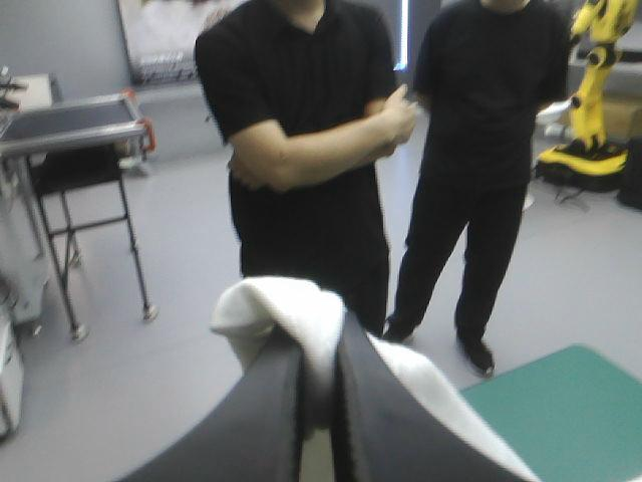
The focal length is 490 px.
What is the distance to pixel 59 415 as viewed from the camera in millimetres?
2191

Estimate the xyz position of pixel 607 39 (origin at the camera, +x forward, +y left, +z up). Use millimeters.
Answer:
(3278, -1899, 1156)

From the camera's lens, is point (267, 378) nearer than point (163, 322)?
Yes

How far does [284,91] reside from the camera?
3.145 ft

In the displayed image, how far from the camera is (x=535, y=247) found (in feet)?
10.53

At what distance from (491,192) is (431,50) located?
21.23 inches

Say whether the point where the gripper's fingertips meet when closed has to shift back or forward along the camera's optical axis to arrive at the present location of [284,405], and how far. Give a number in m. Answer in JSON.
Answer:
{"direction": "back", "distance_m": 0.043}

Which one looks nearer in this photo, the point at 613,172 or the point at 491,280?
the point at 491,280

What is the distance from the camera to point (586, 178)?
381.7cm

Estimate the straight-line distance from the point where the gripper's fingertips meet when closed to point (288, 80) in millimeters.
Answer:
888

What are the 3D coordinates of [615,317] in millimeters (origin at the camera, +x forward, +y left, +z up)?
(2516, -1497, -510)

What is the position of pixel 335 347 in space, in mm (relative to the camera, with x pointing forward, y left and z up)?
(98, -4, -26)

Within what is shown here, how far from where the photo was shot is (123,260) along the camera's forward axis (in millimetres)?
3461

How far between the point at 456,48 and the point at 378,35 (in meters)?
0.56

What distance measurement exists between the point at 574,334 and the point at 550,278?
0.51m

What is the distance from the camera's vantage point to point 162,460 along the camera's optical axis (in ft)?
0.21

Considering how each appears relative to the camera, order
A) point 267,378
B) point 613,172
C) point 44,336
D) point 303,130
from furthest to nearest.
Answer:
1. point 613,172
2. point 44,336
3. point 303,130
4. point 267,378

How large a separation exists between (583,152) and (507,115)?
2808 mm

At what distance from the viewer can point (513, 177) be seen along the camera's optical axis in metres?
1.70

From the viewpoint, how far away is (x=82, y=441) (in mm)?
2043

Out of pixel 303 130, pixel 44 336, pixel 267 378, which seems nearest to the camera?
pixel 267 378

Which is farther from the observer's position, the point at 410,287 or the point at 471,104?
the point at 410,287

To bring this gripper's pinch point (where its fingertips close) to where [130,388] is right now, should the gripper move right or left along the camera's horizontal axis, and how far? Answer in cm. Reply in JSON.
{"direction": "left", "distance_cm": 85.7}

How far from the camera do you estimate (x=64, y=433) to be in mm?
2091

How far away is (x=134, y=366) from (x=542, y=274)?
2.29 meters

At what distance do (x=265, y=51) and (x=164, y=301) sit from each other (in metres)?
2.30

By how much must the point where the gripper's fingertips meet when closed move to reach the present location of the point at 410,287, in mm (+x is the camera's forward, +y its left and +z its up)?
(1977, -395, -270)
